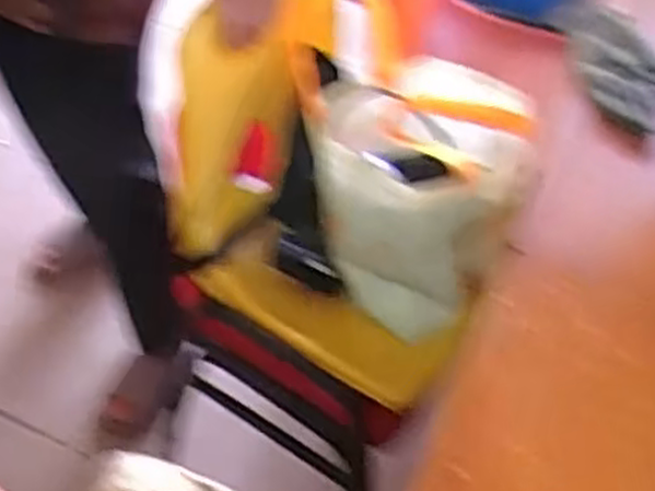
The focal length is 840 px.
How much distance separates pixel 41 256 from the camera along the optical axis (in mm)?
1439

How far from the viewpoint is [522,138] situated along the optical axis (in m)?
0.887

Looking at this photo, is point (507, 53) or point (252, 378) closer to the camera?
point (252, 378)

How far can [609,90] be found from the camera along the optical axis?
3.300 ft

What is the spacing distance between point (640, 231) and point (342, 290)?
334 mm

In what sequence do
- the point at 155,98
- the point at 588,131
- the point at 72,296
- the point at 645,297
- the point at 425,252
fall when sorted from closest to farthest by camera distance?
the point at 645,297 → the point at 425,252 → the point at 588,131 → the point at 155,98 → the point at 72,296

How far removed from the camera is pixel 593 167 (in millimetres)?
924

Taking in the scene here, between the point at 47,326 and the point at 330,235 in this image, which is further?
the point at 47,326

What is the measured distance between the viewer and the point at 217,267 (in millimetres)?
962

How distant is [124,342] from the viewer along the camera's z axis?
1.345 metres

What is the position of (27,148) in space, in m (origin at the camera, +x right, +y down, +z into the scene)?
(-0.586, -0.190, 1.643)

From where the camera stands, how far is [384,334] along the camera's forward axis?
38.17 inches

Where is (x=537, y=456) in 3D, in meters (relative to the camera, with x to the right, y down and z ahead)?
(0.164, 0.165, 0.666)

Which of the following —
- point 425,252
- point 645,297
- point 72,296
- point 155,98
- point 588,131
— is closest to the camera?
point 645,297

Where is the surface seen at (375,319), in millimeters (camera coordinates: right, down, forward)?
(55, 86, 975)

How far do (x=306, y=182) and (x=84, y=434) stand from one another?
0.594 metres

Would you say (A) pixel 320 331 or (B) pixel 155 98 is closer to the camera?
(A) pixel 320 331

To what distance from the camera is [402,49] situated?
4.756 feet

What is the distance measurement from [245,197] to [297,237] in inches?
3.30

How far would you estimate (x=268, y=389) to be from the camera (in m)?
1.014

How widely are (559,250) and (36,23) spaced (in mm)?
639

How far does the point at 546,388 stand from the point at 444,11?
0.842 metres

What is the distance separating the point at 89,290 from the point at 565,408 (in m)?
0.917
